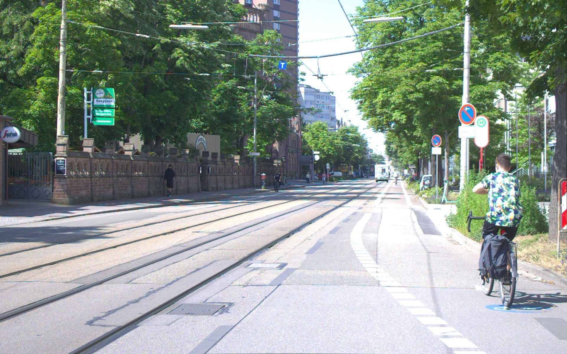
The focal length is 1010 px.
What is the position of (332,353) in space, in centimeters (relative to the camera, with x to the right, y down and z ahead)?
(42, 147, 834)

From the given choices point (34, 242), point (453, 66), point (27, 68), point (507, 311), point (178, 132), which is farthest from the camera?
point (178, 132)

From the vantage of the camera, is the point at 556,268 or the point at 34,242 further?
the point at 34,242

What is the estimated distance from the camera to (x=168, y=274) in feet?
48.3

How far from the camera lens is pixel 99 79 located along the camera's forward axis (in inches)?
1863

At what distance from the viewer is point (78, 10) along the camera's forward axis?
46548 millimetres

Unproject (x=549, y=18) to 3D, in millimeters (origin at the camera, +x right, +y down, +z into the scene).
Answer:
(3711, -2135, 14010)

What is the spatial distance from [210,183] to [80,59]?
81.3ft

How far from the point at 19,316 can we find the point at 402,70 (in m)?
42.2

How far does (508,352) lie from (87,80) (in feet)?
156

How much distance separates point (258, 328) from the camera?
31.6 feet

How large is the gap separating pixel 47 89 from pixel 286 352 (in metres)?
48.0

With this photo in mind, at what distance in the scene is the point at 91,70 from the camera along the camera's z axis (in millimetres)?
48514

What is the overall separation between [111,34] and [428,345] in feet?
134

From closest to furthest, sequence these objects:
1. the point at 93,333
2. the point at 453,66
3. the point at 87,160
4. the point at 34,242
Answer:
the point at 93,333
the point at 34,242
the point at 87,160
the point at 453,66

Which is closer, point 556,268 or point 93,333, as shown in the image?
point 93,333

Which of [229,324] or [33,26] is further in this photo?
[33,26]

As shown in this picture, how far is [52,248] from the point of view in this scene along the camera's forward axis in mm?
19626

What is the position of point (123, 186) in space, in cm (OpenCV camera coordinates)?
(-769, 64, 4918)

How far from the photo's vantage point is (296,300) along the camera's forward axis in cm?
1180

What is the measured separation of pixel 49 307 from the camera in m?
11.3

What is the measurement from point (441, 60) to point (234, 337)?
141 feet

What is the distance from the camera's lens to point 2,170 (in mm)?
33450
